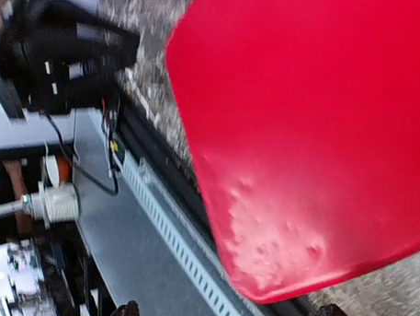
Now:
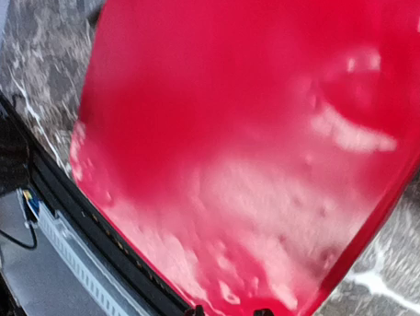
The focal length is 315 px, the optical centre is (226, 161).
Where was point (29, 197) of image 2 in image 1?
[115, 149]
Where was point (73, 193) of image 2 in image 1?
[159, 142]
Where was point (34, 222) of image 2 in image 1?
[117, 171]
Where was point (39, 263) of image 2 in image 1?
[116, 211]
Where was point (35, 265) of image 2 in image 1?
[112, 213]
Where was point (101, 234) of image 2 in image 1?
[182, 178]
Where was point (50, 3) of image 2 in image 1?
out of view
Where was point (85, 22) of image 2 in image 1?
out of view
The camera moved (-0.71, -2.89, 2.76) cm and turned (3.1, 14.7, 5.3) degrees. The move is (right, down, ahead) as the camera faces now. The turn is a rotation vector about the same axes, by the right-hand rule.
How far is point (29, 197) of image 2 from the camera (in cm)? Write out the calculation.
In image 1: (115, 149)
Lens distortion: too large to triangulate
Depth ~ 43.7 cm
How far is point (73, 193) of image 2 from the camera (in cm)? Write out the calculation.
In image 1: (159, 142)
Lens distortion: too large to triangulate
Depth ~ 34.0 cm
